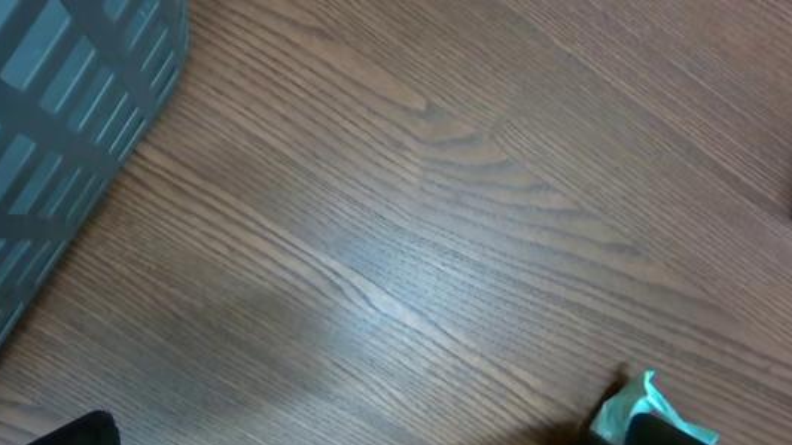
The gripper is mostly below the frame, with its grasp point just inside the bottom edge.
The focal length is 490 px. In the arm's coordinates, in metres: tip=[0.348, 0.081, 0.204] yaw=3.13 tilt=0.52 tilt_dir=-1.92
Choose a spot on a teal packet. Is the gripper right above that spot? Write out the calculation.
Teal packet: at (639, 399)
Going straight down, the gripper lands at: (300, 334)
Offset right in the image ≈ 0.222 m
Offset up in the image ≈ -0.043 m
Image right, in the arm's axes = (cos(yaw), sin(yaw)) = (cos(3.13), sin(3.13)) = (-1.000, 0.012)
Image up, in the arm's axes = (-sin(yaw), cos(yaw)) = (-0.012, -1.000)
Move = offset right × image right + offset up × image up = 0.222 × (-1.000, 0.012) + (-0.043) × (-0.012, -1.000) = (-0.221, 0.046) m
Goal = tip + move = (0.348, 0.081) + (-0.221, 0.046) = (0.127, 0.127) m
Distance to move = √((-0.221)² + 0.046²) = 0.226 m
Lined up (within 0.02 m)? 0.226 ≥ 0.02, so no
